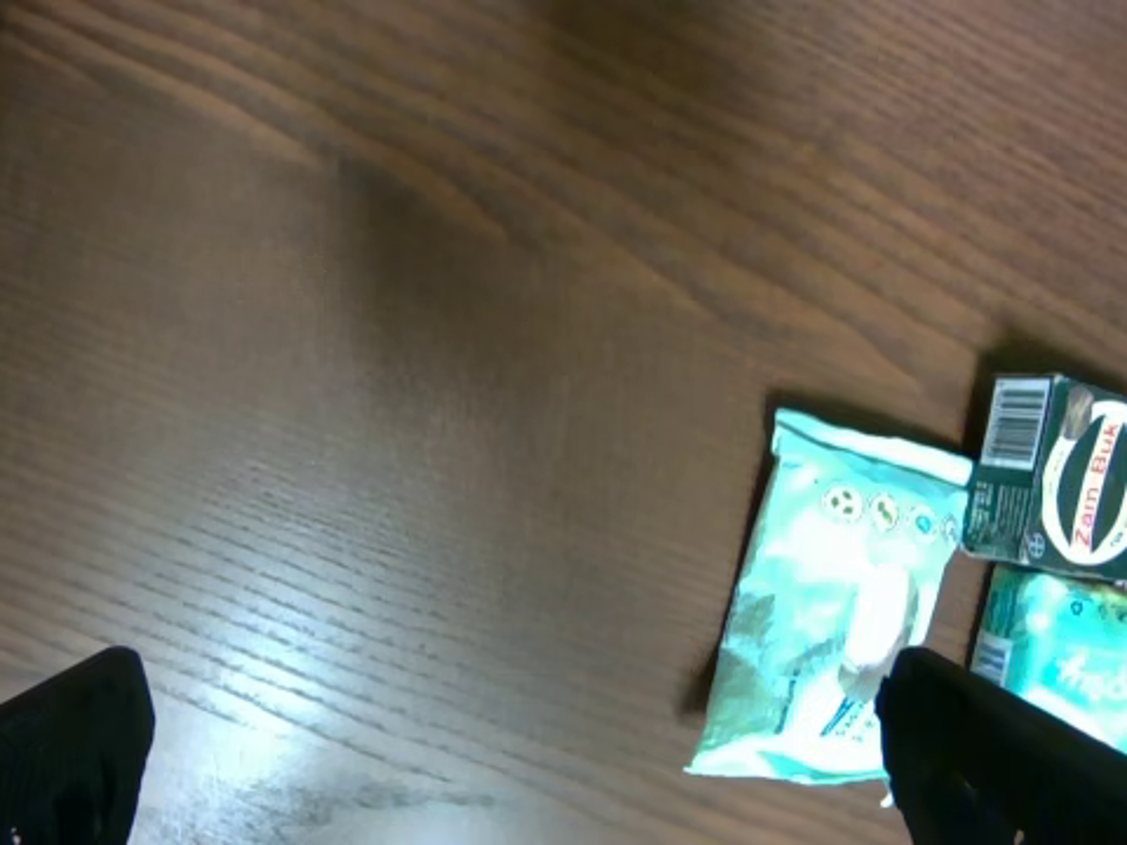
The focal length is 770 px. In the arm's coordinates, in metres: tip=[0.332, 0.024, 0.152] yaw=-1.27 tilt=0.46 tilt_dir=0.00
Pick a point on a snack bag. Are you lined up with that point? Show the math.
Snack bag: at (1074, 641)
Going straight down, the gripper lands at: (434, 516)
Gap right in the picture: about 0.213 m
Gap up in the picture: about -0.040 m
Picture right, in the arm's axes = (cos(yaw), sin(yaw)) = (cos(-1.27), sin(-1.27)) = (0.296, -0.955)
Picture up, in the arm's axes = (-sin(yaw), cos(yaw)) = (0.955, 0.296)
Move = gap right * picture right + gap up * picture up = 0.213 * (0.296, -0.955) + (-0.040) * (0.955, 0.296) = (0.025, -0.215) m
Goal = tip + move = (0.332, 0.024) + (0.025, -0.215) = (0.357, -0.191) m
Distance to move = sqrt(0.025^2 + (-0.215)^2) = 0.216 m
Lined up (within 0.02 m)? 0.216 >= 0.02, so no
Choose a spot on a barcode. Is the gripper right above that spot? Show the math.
Barcode: at (1022, 395)
Going straight down, the gripper lands at: (434, 516)
Gap right in the picture: about 0.197 m
Gap up in the picture: about 0.042 m
Picture right, in the arm's axes = (cos(yaw), sin(yaw)) = (cos(-1.27), sin(-1.27)) = (0.296, -0.955)
Picture up, in the arm's axes = (-sin(yaw), cos(yaw)) = (0.955, 0.296)
Move = gap right * picture right + gap up * picture up = 0.197 * (0.296, -0.955) + 0.042 * (0.955, 0.296) = (0.098, -0.176) m
Goal = tip + move = (0.332, 0.024) + (0.098, -0.176) = (0.430, -0.152) m
Distance to move = sqrt(0.098^2 + (-0.176)^2) = 0.201 m
Lined up (within 0.02 m)? 0.201 >= 0.02, so no
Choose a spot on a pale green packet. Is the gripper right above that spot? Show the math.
Pale green packet: at (865, 503)
Going straight down, the gripper lands at: (434, 516)
Gap right in the picture: about 0.136 m
Gap up in the picture: about 0.007 m
Picture right, in the arm's axes = (cos(yaw), sin(yaw)) = (cos(-1.27), sin(-1.27)) = (0.296, -0.955)
Picture up, in the arm's axes = (-sin(yaw), cos(yaw)) = (0.955, 0.296)
Move = gap right * picture right + gap up * picture up = 0.136 * (0.296, -0.955) + 0.007 * (0.955, 0.296) = (0.047, -0.128) m
Goal = tip + move = (0.332, 0.024) + (0.047, -0.128) = (0.379, -0.104) m
Distance to move = sqrt(0.047^2 + (-0.128)^2) = 0.136 m
Lined up (within 0.02 m)? 0.136 >= 0.02, so no
